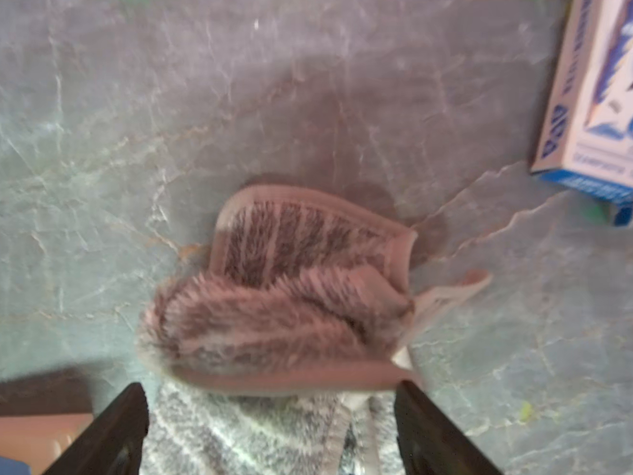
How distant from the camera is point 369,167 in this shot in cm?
15.4

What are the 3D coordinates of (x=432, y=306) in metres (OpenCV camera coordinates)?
(0.050, 0.028, 0.155)

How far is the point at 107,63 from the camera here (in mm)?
135

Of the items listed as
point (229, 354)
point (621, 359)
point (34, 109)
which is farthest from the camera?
point (621, 359)

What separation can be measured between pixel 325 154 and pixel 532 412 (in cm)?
14.6

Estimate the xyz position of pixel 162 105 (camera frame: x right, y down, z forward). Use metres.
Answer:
(-0.073, -0.058, 0.139)

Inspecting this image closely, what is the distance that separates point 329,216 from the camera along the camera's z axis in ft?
0.476

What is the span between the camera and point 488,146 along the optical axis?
0.161 m

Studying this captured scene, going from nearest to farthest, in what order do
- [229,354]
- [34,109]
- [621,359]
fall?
[229,354] < [34,109] < [621,359]

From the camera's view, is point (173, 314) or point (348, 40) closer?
point (173, 314)

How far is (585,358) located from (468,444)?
12.8cm

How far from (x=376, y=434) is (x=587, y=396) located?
0.321 feet

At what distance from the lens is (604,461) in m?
0.172

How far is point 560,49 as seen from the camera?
163 mm

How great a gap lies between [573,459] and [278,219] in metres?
0.169

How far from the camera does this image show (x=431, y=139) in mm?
157

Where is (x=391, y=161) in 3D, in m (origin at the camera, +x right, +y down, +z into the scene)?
(0.033, -0.033, 0.155)

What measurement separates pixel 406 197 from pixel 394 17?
0.260 ft

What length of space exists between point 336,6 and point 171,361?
0.521ft

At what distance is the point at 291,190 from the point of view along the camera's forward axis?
0.148 metres

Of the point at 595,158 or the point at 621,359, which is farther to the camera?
the point at 621,359

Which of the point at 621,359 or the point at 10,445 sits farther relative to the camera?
the point at 621,359

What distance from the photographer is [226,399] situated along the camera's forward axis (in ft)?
0.369
